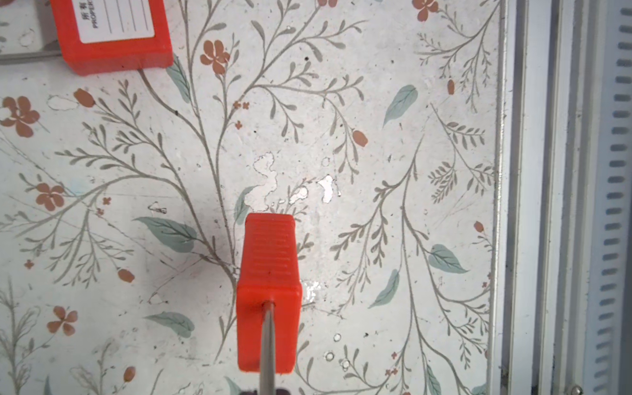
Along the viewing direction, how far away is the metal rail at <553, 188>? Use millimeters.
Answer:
Approx. 267 millimeters.
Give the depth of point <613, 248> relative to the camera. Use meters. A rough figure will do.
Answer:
Approx. 0.29 meters.
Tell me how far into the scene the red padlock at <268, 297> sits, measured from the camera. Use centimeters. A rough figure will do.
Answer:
Approx. 10 centimeters.
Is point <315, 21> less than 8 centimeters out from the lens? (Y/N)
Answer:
N.
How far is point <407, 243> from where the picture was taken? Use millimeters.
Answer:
Approx. 218 millimeters.
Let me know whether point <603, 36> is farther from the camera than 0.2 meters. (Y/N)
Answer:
Y.
